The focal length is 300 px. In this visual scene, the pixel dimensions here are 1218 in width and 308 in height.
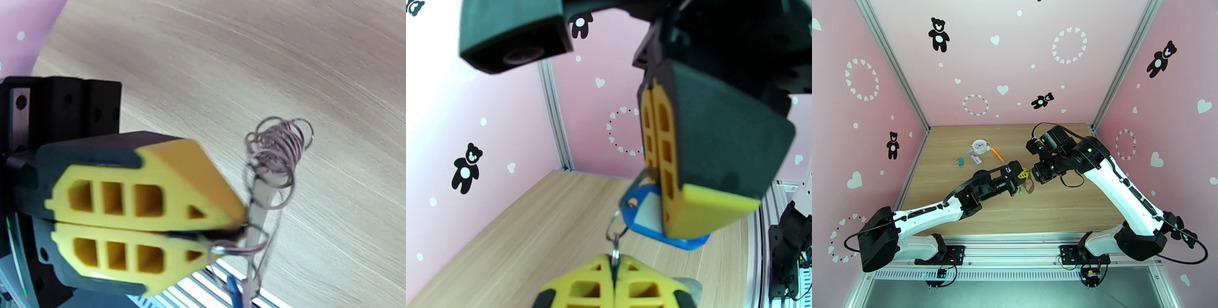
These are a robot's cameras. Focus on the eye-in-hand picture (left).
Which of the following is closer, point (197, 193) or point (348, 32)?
point (197, 193)

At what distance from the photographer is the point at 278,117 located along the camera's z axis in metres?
0.366

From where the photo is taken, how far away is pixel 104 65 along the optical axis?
0.489 meters

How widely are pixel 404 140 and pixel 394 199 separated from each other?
7.4 centimetres

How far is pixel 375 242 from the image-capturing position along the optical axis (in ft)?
1.017

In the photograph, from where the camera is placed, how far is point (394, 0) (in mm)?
306

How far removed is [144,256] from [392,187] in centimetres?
32.6

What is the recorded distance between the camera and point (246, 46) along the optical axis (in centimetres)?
38.8

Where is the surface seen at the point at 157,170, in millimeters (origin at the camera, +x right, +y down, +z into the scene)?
(-12, 4, 80)

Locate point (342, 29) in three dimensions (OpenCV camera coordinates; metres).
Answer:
(0.176, -0.169, 0.337)

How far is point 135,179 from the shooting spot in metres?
0.081

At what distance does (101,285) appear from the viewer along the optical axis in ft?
0.297

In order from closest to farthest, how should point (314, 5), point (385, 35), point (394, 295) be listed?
point (394, 295), point (385, 35), point (314, 5)

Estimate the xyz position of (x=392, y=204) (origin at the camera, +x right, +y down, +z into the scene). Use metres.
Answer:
(0.225, 0.058, 0.304)

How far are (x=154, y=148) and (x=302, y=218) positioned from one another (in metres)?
0.309

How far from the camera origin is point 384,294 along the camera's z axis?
298mm

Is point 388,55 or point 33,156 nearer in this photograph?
point 33,156

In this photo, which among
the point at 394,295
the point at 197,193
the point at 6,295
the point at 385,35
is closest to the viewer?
the point at 197,193

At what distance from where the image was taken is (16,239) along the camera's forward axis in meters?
0.102

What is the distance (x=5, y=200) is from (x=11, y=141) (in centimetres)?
2.4

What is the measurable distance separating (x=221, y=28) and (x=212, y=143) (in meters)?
0.168

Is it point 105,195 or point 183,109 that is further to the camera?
point 183,109

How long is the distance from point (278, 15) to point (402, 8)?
179mm
